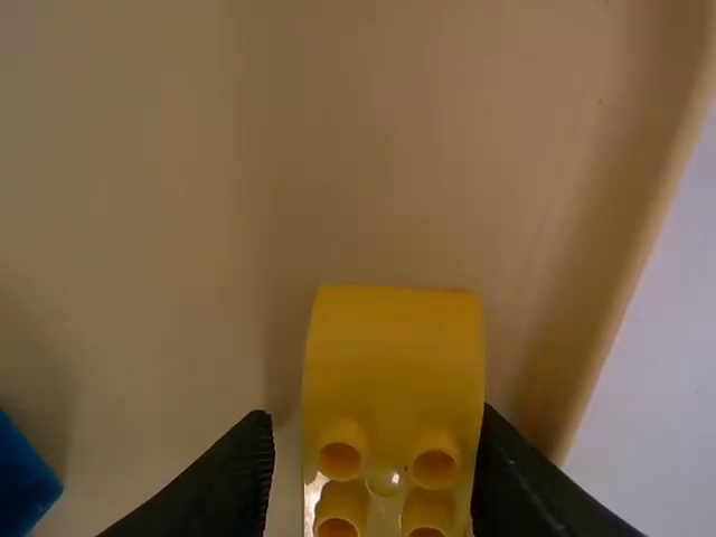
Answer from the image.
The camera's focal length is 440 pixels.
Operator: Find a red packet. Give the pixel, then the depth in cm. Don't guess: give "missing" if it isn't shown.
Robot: missing
